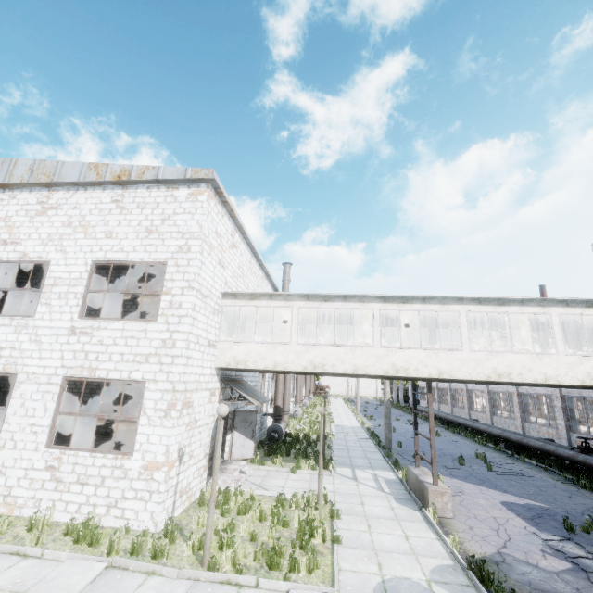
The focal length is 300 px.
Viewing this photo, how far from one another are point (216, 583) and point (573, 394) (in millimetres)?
21886

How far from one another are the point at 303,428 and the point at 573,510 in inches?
660

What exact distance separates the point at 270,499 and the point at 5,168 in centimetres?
1642

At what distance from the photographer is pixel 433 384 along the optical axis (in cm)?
4225

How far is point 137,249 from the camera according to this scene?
34.5 ft

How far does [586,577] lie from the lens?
279 inches

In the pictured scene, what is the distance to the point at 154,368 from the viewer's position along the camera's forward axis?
30.5 ft

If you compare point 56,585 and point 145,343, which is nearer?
point 56,585

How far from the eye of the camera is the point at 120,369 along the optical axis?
938 centimetres

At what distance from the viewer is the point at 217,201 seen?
1168cm

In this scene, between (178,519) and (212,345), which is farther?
(212,345)

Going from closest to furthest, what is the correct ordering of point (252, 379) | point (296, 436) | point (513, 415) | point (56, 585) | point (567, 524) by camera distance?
point (56, 585) → point (567, 524) → point (252, 379) → point (296, 436) → point (513, 415)

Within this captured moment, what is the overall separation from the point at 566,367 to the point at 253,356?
36.9ft

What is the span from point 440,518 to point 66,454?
11996 millimetres

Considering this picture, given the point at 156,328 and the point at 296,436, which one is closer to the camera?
the point at 156,328

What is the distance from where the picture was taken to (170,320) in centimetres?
966

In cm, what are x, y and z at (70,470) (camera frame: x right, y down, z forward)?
(-663, 510, 871)

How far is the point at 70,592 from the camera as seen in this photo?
18.8 ft

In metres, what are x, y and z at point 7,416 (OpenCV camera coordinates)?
(-9.11, 3.79, 9.36)

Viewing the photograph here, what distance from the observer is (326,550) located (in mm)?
7625

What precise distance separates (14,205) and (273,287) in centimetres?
1519

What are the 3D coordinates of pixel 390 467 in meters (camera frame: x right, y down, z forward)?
(4.92, 8.95, 15.52)

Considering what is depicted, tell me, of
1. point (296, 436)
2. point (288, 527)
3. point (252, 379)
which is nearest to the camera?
point (288, 527)
